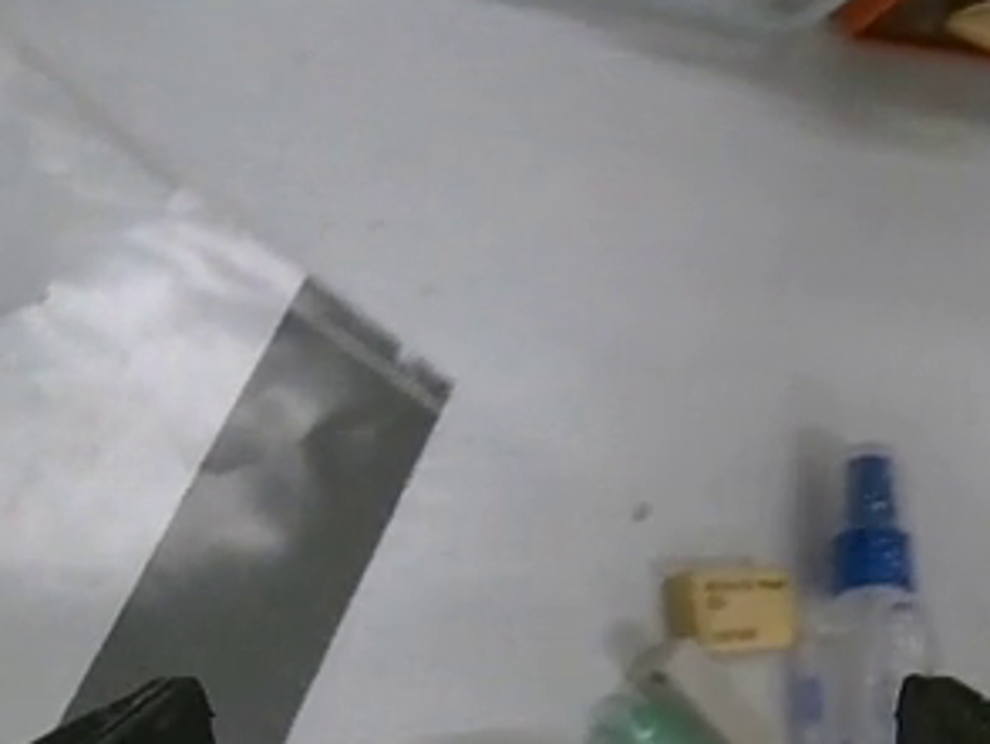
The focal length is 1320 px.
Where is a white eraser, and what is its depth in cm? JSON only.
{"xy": [678, 674], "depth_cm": 32.4}
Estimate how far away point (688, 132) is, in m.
0.38
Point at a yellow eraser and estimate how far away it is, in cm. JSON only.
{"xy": [725, 607], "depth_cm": 34.2}
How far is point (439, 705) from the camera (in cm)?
31.1
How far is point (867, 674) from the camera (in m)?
0.35
